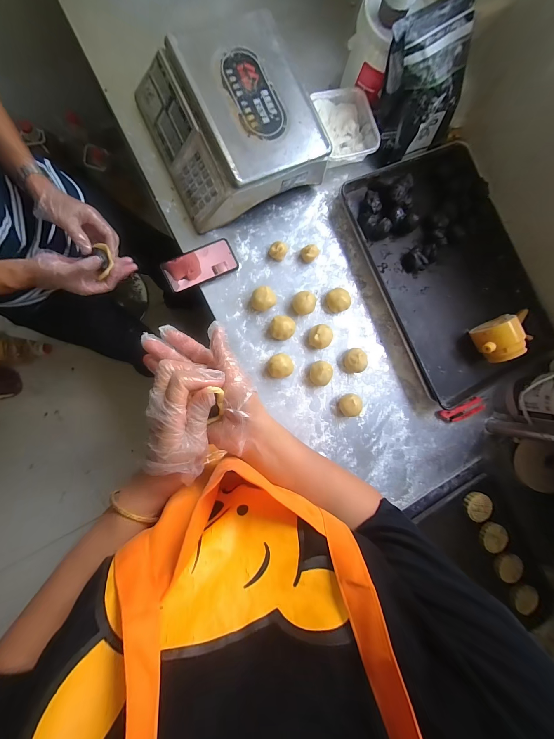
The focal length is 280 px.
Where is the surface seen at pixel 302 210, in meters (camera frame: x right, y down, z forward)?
(0.063, -0.398, 0.702)

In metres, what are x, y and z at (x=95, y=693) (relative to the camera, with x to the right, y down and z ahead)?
(-0.112, 0.200, 0.174)

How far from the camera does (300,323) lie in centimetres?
69.0

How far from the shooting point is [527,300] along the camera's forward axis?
2.493 feet

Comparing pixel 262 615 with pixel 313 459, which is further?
pixel 313 459

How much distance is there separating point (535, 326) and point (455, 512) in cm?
53.1

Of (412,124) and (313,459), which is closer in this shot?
(313,459)

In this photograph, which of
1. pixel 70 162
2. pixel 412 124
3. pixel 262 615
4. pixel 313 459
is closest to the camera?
pixel 262 615

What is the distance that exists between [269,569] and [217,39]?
34.99 inches

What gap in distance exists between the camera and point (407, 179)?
0.68 m

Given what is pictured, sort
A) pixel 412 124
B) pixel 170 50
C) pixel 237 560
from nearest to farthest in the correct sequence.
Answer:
pixel 237 560
pixel 170 50
pixel 412 124

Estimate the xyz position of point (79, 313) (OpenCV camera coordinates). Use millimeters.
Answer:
(-523, -148, 745)

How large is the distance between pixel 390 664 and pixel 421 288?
0.73 m

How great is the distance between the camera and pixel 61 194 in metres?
0.54

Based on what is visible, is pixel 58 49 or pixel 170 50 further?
pixel 58 49

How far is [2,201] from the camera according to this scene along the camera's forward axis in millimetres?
539

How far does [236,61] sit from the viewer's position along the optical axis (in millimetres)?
559

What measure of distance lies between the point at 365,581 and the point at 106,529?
26.1cm

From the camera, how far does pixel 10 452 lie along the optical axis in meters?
1.34

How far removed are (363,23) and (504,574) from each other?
1.28m

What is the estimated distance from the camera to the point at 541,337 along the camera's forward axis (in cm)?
72.4

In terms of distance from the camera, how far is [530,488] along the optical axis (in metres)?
0.73

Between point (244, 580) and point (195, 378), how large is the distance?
185mm
